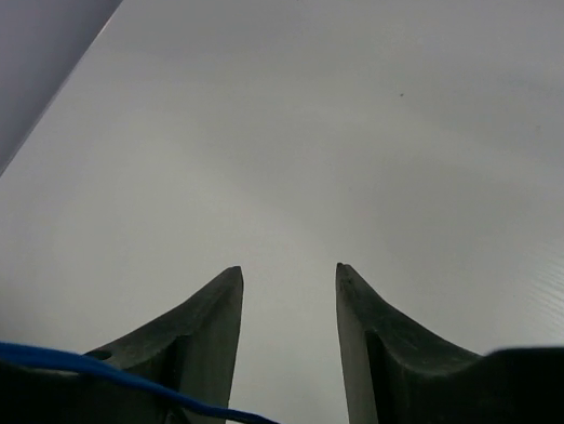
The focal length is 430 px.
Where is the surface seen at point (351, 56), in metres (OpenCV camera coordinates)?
(0.061, -0.135, 0.372)

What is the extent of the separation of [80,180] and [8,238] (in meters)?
0.12

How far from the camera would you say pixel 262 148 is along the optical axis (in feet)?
1.25

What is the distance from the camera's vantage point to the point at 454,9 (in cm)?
34.1

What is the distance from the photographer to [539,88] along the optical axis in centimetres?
28.5

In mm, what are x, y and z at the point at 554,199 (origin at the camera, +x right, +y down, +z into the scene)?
(169, -8, 255)

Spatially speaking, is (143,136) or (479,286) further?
(143,136)

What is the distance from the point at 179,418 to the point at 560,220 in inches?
10.12

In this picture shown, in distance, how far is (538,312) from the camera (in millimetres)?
237

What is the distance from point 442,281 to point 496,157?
9.3 centimetres

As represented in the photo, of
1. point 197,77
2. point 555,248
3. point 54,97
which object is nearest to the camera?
point 555,248

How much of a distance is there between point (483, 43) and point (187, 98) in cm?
28.6

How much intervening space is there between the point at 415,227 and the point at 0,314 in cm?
44.1

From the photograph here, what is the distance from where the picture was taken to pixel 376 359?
7.2 centimetres

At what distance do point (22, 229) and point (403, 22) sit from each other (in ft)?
1.53

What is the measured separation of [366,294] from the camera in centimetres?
11.2

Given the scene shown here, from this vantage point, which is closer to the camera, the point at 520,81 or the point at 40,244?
the point at 520,81

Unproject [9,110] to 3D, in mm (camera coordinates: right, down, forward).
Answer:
(-385, -143, 620)

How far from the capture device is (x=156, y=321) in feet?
0.32

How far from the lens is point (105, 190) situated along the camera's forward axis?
18.10 inches

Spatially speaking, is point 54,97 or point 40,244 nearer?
point 40,244

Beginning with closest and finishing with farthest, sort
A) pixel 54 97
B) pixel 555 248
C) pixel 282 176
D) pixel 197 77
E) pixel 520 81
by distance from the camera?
1. pixel 555 248
2. pixel 520 81
3. pixel 282 176
4. pixel 197 77
5. pixel 54 97

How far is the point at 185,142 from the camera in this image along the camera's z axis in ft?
1.41
